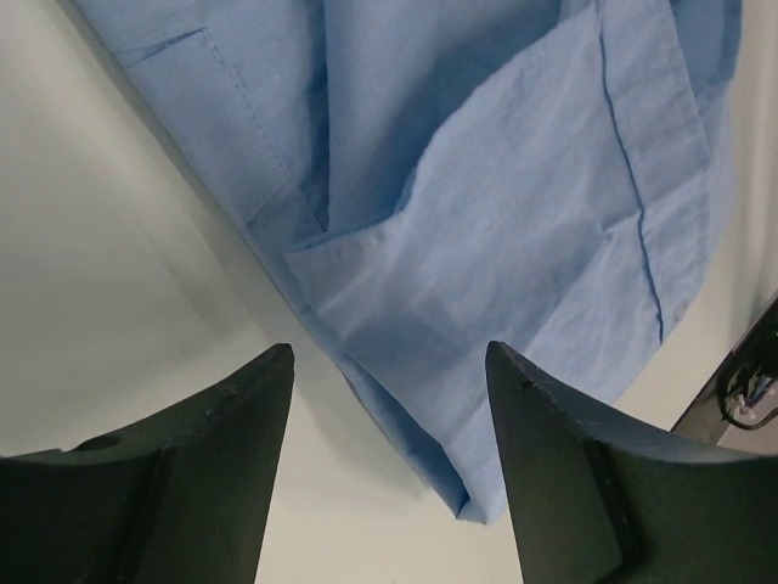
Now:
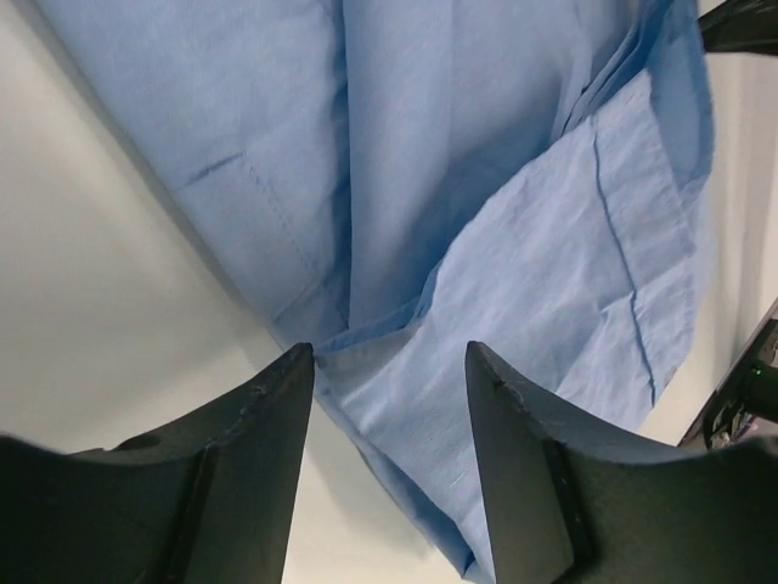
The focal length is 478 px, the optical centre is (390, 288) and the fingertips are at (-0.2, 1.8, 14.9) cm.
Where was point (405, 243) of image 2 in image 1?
[387, 139]
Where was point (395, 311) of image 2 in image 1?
[378, 215]
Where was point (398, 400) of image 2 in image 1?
[381, 311]
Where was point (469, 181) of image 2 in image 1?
[461, 79]
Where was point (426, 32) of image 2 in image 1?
out of view
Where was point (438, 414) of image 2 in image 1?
[425, 331]
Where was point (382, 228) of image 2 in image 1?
[361, 119]
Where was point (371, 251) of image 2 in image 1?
[349, 144]
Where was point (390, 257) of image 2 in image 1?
[371, 152]
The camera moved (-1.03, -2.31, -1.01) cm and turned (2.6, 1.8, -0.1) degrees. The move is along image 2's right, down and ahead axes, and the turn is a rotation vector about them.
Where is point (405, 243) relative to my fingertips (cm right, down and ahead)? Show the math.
Same point in image 1: (387, 139)
Lens distortion: small
Corrected for the turn = (387, 139) rotated by (-2.6, -1.8, 0.1) degrees = (372, 162)
Shift in y = 162 − 243 = -81 px
Pixels from centre = 162 − 288 = -126 px
Depth = (focal length × move down − pixels from centre × move ahead) / shift = (478 × (-2.31) − (-126) × (-1.01)) / (-81) = (-1104.18 − 127.26) / (-81) = -1231.44 / (-81) = 15.2 cm
Right of the camera = (x − centre x) × depth / focal length = (405 − 390) × 15.2 / 478 = 0.5 cm
Down from the camera = (y − centre y) × depth / focal length = (243 − 288) × 15.2 / 478 = -1.4 cm
Offset = (right, down, depth) − fingertips = (0.5, -1.4, 15.2) − (-0.2, 1.8, 14.9) = (0.7, -3.2, 0.3) cm
If I closed now, would that point be between the fingertips? no
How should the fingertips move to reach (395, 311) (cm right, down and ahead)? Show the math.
Same point in image 1: (378, 215)
Lens distortion: small
Corrected for the turn = (378, 215) rotated by (-2.6, -1.8, 0.1) degrees = (363, 237)
Shift in y = 237 − 311 = -74 px
Pixels from centre = 237 − 288 = -51 px
Depth = (focal length × move down − pixels from centre × move ahead) / shift = (478 × (-2.31) − (-51) × (-1.01)) / (-74) = (-1104.18 − 51.51) / (-74) = -1155.69 / (-74) = 15.6 cm
Right of the camera = (x − centre x) × depth / focal length = (395 − 390) × 15.6 / 478 = 0.2 cm
Down from the camera = (y − centre y) × depth / focal length = (311 − 288) × 15.6 / 478 = 0.8 cm
Offset = (right, down, depth) − fingertips = (0.2, 0.8, 15.6) − (-0.2, 1.8, 14.9) = (0.4, -1.0, 0.7) cm
If I closed now, would that point be between the fingertips? maybe
